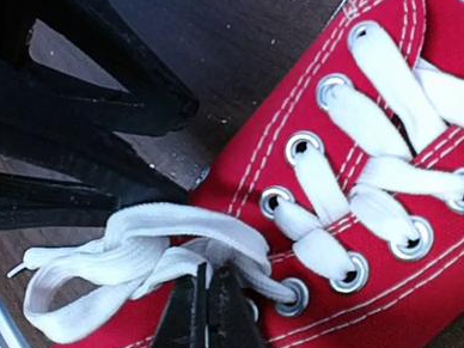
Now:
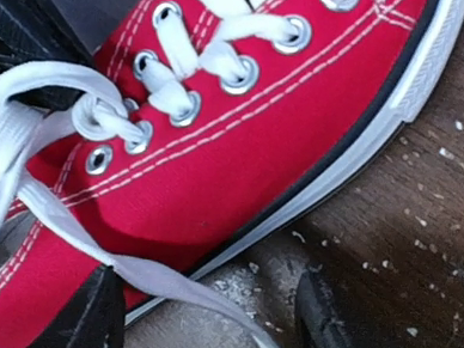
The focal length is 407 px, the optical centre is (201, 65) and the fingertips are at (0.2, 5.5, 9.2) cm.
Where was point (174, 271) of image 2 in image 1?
out of view
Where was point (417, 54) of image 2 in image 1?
out of view
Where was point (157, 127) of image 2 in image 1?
[314, 290]
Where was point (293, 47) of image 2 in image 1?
out of view
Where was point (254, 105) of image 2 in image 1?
[428, 272]
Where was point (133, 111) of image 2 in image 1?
[274, 262]
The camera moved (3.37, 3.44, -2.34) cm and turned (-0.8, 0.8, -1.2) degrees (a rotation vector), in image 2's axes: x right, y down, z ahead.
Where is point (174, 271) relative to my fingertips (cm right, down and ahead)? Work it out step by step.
Same point in image 1: out of view, so can't triangulate
Depth by eye ≈ 9.6 cm
Right of the camera ≈ -0.7 cm
Down from the camera ≈ 5.4 cm
From the fingertips = (right, down, depth) - fingertips = (-0.7, 5.4, 9.6) - (0.2, 5.5, 9.2) = (-0.9, -0.1, 0.4) cm
Between the fingers? yes
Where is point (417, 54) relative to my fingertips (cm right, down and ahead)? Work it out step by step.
Same point in image 1: out of view, so can't triangulate
Depth by eye ≈ 9.2 cm
Right of the camera ≈ 5.4 cm
Down from the camera ≈ -0.3 cm
From the fingertips = (right, down, depth) - fingertips = (5.4, -0.3, 9.2) - (0.2, 5.5, 9.2) = (5.2, -5.8, 0.0) cm
Between the fingers? no
